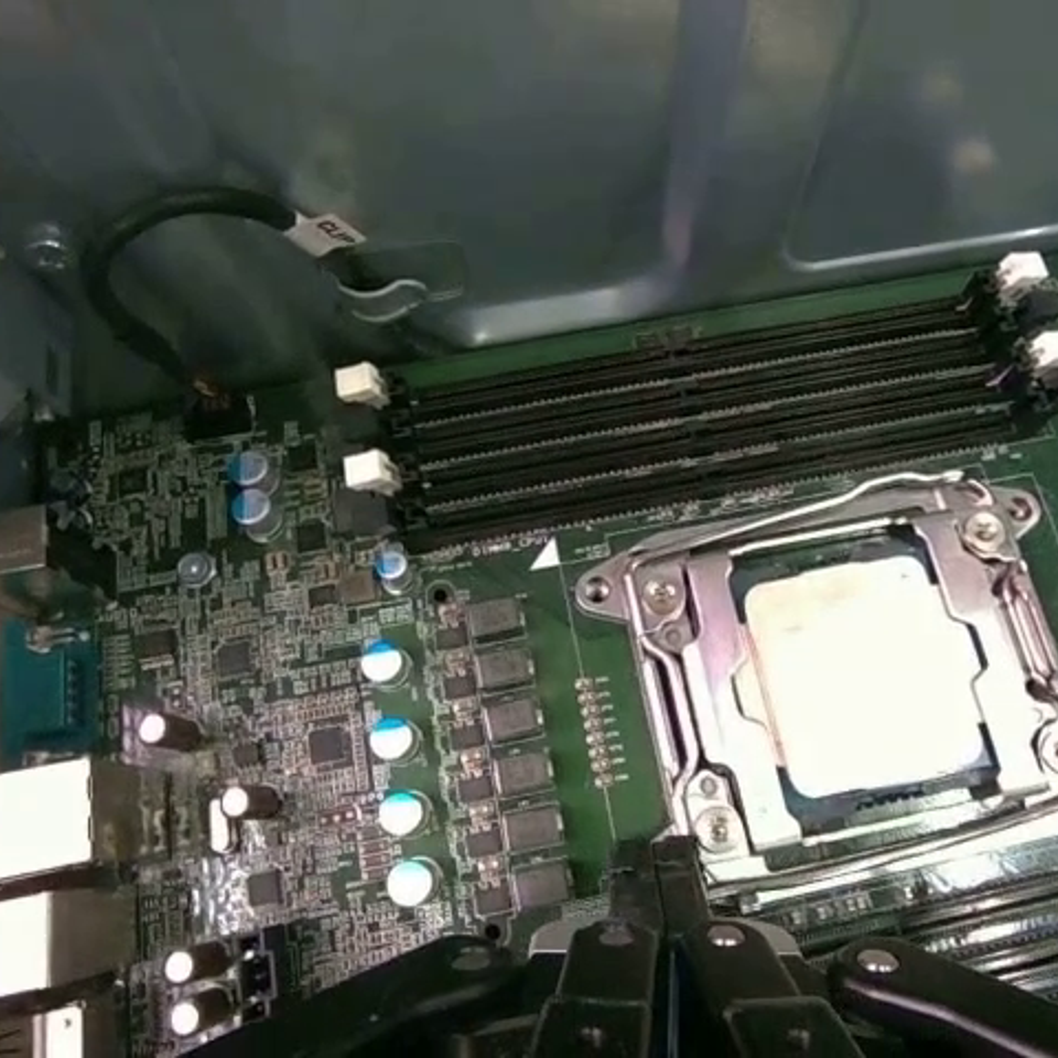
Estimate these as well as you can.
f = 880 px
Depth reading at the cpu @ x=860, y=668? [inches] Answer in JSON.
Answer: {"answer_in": 6.7}
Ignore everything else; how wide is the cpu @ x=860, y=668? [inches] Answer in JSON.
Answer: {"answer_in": 1.8}
